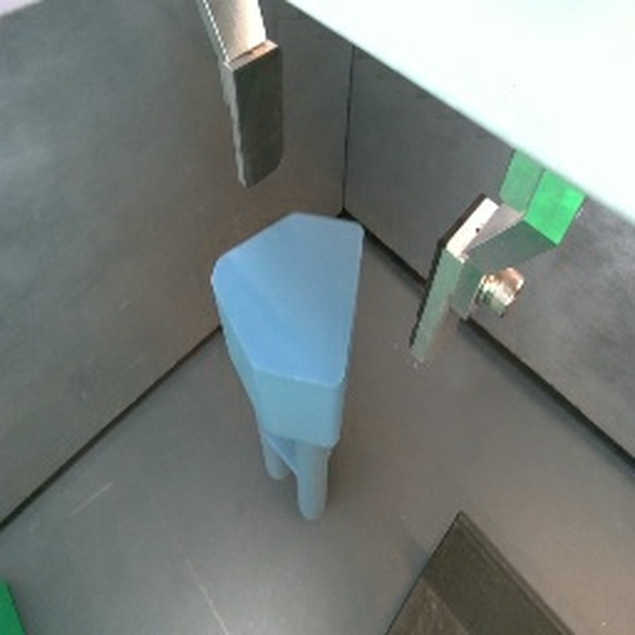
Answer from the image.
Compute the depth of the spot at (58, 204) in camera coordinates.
26.5 cm
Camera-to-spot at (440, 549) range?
23.0 cm
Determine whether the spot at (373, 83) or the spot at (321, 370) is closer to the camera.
the spot at (321, 370)
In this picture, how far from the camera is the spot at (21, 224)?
25.5 cm
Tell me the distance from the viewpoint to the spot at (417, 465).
27.6 cm
